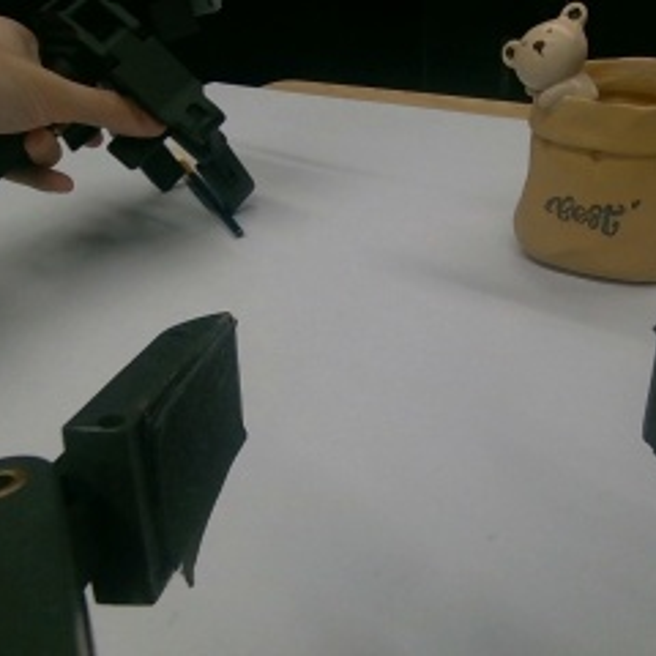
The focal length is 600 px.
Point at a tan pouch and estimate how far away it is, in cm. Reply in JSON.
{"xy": [621, 170], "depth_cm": 22.7}
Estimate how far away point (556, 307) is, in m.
0.250
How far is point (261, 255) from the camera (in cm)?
31.8
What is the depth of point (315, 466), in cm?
19.5
